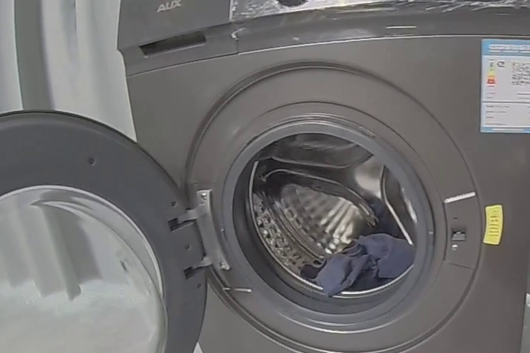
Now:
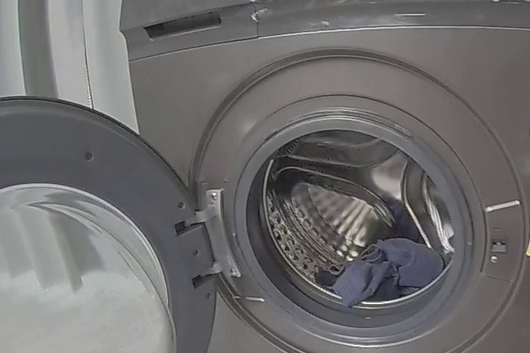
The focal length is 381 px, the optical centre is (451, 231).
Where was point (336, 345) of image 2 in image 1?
[317, 331]
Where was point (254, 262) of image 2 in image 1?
[241, 255]
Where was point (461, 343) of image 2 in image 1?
[431, 328]
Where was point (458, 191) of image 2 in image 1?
[418, 184]
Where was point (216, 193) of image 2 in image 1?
[205, 193]
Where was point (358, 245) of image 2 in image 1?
[344, 242]
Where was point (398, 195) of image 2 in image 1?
[378, 194]
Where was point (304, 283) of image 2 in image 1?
[288, 276]
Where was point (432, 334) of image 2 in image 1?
[403, 319]
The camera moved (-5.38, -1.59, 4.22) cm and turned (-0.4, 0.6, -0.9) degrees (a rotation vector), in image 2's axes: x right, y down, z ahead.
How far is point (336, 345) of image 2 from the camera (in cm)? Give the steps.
In image 1: (317, 331)
Lens distortion: too large to triangulate
Estimated depth ≈ 54.8 cm
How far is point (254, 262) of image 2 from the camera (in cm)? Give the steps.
In image 1: (241, 255)
Lens distortion: too large to triangulate
Estimated depth ≈ 50.2 cm
